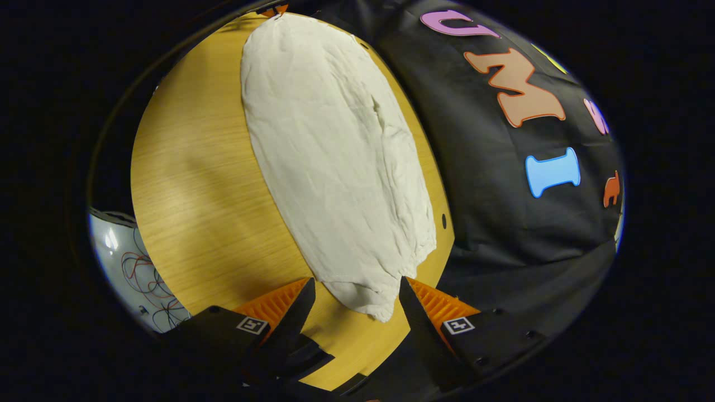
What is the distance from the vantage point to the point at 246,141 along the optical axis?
123 mm

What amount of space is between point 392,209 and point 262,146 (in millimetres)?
195

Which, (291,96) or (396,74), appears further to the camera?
(396,74)

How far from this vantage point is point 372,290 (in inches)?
7.41

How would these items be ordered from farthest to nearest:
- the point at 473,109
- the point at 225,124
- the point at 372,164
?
the point at 473,109
the point at 372,164
the point at 225,124

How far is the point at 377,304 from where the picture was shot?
0.622 ft

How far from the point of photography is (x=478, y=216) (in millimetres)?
606

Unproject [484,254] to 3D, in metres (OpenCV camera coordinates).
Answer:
(0.584, 0.260, 0.651)

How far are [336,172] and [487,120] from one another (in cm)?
63.6

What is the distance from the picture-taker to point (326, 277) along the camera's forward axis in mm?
161

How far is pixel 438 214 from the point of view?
1.726 ft

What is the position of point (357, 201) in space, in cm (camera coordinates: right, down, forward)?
(-0.2, -0.5, 20.4)

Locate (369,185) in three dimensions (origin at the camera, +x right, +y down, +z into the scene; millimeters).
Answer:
(14, -28, 225)

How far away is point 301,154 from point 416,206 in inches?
10.23

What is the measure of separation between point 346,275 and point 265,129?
182 millimetres

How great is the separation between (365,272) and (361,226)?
0.194 ft

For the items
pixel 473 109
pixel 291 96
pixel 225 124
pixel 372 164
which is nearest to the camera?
pixel 225 124

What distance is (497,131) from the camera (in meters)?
0.439

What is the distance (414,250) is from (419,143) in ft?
1.300

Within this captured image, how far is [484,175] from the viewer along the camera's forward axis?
0.528 m

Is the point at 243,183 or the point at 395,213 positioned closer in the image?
the point at 243,183

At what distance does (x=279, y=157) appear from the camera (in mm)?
146

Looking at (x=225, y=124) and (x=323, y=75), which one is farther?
(x=323, y=75)
